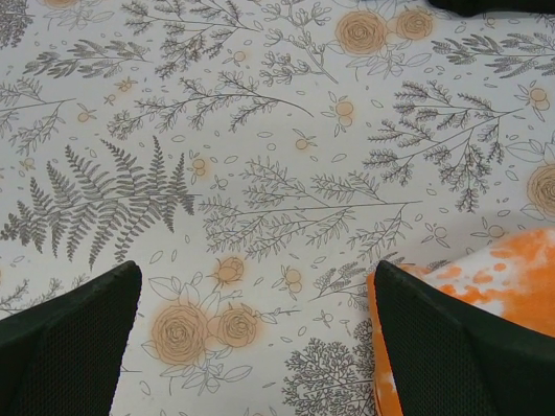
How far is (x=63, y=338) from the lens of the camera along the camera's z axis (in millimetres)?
89

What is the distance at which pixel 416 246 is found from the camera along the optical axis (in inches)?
11.24

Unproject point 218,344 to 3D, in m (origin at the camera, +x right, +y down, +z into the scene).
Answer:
(-0.040, 0.094, 0.279)

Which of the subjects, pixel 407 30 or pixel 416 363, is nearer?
pixel 416 363

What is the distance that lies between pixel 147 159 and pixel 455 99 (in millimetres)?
234

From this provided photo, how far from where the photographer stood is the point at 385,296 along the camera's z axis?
13.6 cm

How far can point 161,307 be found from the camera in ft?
0.941

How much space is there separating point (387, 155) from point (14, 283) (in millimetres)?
294

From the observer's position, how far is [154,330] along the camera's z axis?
284 millimetres

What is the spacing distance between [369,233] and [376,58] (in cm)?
13.6

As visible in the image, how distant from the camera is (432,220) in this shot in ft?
0.948

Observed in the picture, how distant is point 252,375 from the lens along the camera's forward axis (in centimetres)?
27.3

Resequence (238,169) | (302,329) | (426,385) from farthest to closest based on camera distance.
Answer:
(238,169), (302,329), (426,385)

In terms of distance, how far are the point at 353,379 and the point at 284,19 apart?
0.275m

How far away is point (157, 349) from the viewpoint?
0.280 m

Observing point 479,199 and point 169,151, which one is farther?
point 169,151

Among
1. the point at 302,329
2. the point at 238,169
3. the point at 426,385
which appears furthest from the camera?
the point at 238,169

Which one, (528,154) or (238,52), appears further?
(238,52)

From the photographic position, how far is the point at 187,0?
1.121 ft

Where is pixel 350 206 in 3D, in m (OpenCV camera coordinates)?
(0.052, -0.001, 0.295)

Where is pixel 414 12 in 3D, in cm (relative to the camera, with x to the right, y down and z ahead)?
(10.6, -15.2, 32.5)

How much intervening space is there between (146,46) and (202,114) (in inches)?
3.13

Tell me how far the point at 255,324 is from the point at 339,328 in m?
0.057
